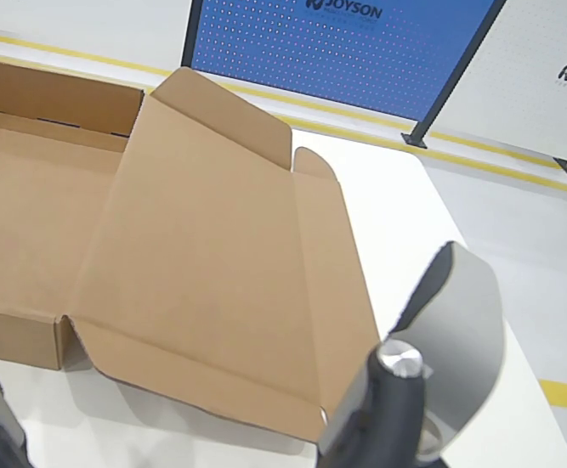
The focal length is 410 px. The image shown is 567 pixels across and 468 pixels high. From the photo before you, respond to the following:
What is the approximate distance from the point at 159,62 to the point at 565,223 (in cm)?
237.3

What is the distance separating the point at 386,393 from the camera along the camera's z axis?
0.081 m

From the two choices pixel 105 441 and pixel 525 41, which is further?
pixel 525 41

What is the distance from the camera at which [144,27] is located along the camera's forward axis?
2170 mm

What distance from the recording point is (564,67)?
2.508m

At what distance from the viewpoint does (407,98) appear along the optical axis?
8.509 ft

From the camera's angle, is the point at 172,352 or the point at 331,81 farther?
the point at 331,81

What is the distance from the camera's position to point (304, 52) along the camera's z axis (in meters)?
2.362

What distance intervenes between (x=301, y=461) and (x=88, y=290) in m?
0.190

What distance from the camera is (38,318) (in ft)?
0.719

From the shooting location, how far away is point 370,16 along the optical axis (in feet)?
7.431

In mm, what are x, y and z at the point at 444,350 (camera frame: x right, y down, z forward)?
(33, 24, 92)

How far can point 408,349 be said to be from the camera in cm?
8.8

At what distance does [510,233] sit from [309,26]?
1436 mm

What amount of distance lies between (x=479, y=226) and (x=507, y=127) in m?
0.916

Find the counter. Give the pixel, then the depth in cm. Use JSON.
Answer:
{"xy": [399, 217], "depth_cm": 54.9}

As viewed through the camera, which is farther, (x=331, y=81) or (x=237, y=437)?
(x=331, y=81)

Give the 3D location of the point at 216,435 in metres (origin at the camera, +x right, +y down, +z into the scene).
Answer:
(-0.045, 0.142, 0.277)
